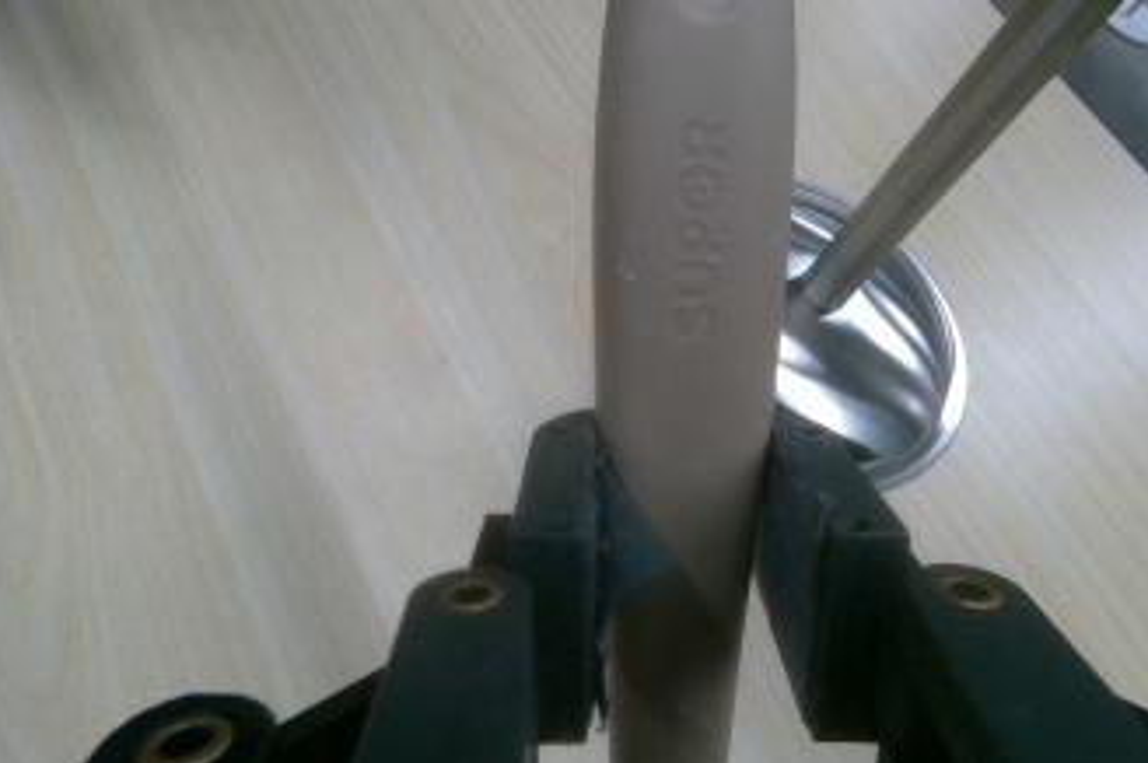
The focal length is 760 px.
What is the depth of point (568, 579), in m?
0.07
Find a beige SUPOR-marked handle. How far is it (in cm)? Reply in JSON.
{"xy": [694, 173], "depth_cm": 7.6}
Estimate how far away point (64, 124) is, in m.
0.26
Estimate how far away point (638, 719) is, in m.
0.10
